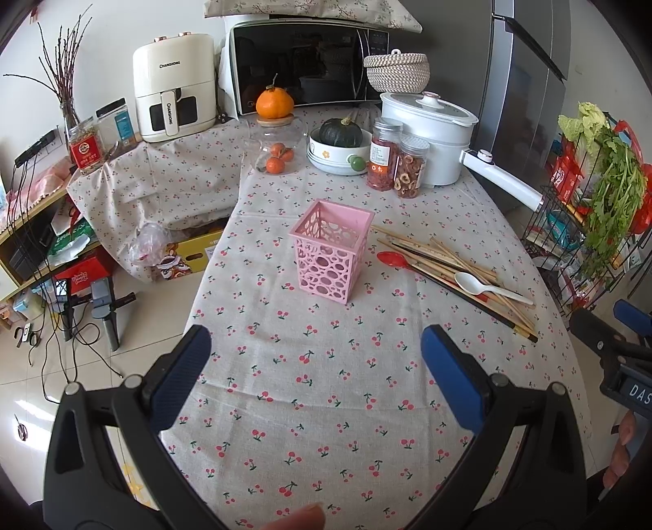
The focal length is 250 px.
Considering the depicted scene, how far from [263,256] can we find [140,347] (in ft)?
1.756

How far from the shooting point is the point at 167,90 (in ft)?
1.435

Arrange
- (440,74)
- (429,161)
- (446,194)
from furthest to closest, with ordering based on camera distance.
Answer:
(440,74) > (446,194) > (429,161)

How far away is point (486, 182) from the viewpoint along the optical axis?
2.182 ft

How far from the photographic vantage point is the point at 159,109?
462mm

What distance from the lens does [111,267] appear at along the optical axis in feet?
2.392

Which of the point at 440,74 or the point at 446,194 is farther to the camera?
the point at 440,74

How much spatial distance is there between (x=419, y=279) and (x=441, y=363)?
277 mm

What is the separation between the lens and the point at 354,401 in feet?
0.754

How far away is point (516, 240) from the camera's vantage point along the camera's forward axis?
39.7 cm

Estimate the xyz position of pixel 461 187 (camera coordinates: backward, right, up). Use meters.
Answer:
(-0.527, 0.362, 0.171)

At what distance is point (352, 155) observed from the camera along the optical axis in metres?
0.483

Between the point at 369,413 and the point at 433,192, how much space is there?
1.551 feet

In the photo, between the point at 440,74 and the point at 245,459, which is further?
the point at 440,74

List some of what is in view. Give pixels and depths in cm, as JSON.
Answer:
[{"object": "red spoon", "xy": [389, 259], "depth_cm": 37.2}, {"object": "squash", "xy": [340, 145], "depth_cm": 50.3}, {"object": "white spoon", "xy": [481, 288], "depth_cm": 31.1}, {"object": "pink perforated holder", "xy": [331, 256], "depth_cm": 26.6}]

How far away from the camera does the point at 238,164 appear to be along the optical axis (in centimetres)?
65.8

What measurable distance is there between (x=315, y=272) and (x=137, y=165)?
0.578m

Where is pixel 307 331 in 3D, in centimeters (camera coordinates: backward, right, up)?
(-29.2, -0.9, -9.0)
